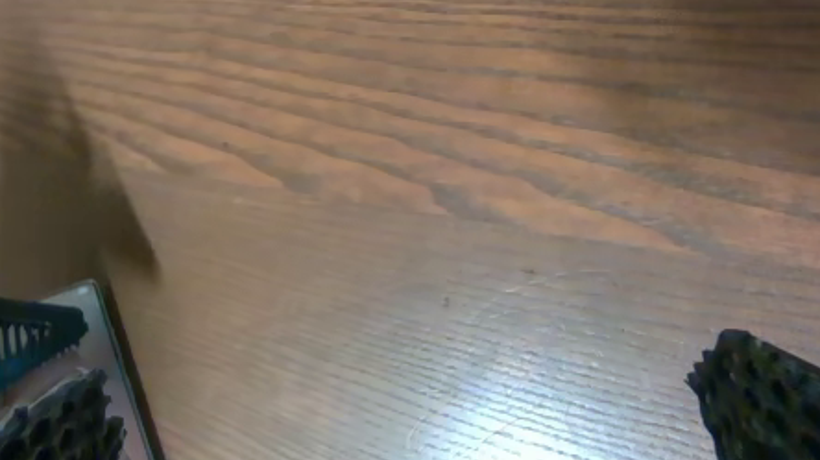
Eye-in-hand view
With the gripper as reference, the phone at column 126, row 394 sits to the left.
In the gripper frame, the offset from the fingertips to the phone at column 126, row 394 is 14.1 cm left, 16.9 cm down and 17.7 cm forward.
